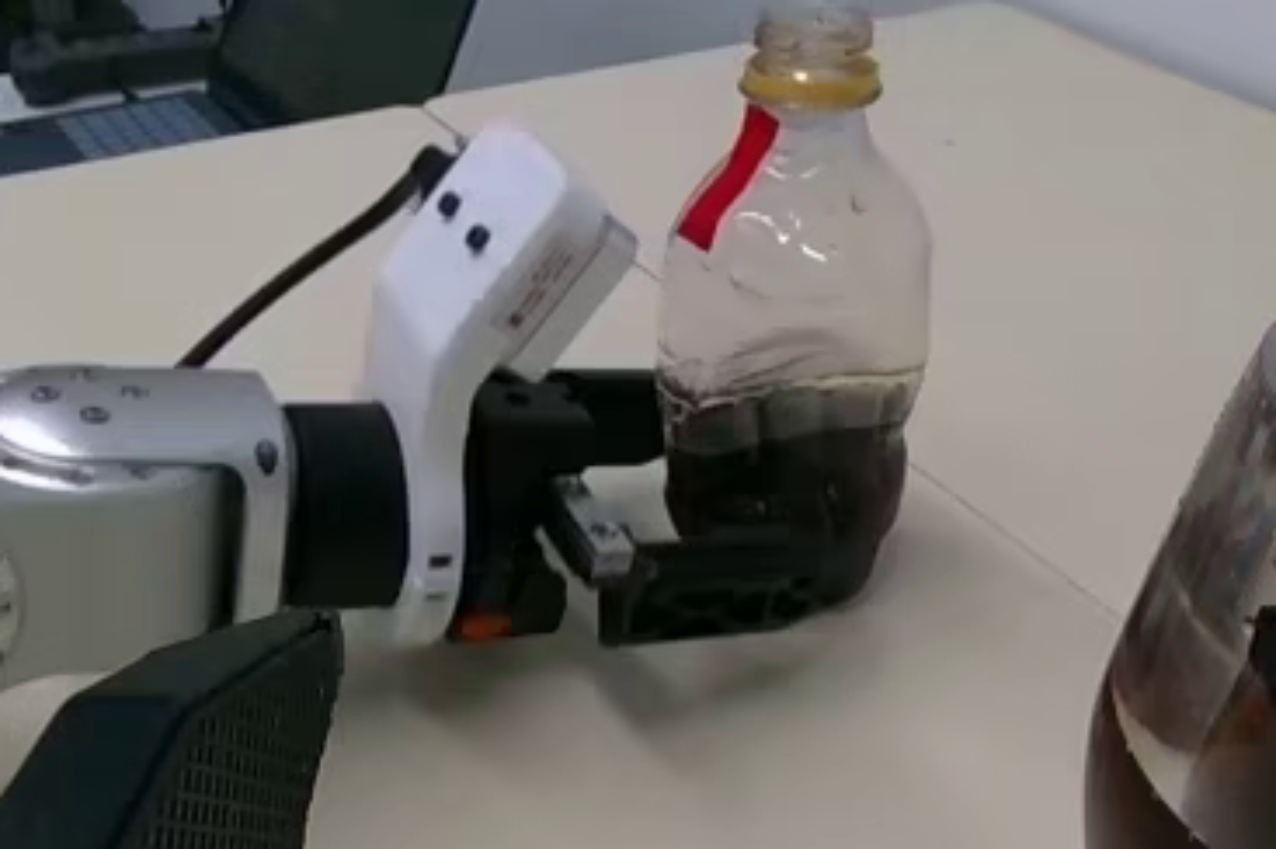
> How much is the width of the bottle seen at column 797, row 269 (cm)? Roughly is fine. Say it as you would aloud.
Six centimetres.
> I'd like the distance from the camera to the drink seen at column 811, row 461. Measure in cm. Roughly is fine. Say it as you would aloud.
Thirty-three centimetres.
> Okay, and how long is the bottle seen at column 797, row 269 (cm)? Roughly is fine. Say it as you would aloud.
Twelve centimetres.
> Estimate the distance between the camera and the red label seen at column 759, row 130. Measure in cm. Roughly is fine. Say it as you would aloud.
Thirty centimetres.
